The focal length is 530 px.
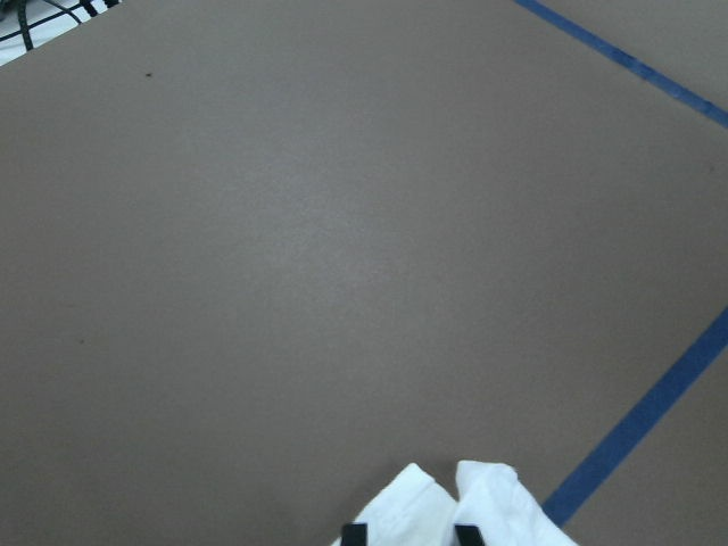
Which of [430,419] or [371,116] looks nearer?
[430,419]

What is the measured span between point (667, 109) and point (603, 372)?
15.9cm

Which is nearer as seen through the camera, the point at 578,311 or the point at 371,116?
the point at 578,311

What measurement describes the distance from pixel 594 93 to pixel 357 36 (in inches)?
5.76

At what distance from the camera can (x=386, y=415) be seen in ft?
0.72

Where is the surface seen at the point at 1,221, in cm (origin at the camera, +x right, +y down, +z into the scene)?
(-19.5, -2.7, 28.1)

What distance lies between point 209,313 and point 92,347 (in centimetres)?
5.5

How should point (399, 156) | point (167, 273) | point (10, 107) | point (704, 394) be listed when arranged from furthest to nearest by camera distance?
point (10, 107), point (399, 156), point (167, 273), point (704, 394)

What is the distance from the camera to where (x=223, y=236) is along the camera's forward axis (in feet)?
0.88

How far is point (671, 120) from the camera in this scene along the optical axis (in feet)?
0.93

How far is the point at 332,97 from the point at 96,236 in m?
0.15

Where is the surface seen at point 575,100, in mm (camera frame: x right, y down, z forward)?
(117, -95, 294)

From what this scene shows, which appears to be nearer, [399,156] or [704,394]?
[704,394]

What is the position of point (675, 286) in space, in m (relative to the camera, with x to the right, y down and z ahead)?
(0.140, 0.007, 0.237)

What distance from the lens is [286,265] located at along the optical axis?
0.842 ft

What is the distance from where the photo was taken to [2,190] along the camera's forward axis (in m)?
0.29

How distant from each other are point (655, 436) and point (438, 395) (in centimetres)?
8.6

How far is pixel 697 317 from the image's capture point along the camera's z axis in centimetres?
22.9

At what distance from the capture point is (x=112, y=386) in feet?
0.77

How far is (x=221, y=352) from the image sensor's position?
0.24 meters

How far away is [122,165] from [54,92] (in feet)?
0.28

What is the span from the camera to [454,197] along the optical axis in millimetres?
269

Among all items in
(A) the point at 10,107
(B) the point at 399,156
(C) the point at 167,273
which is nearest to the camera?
(C) the point at 167,273
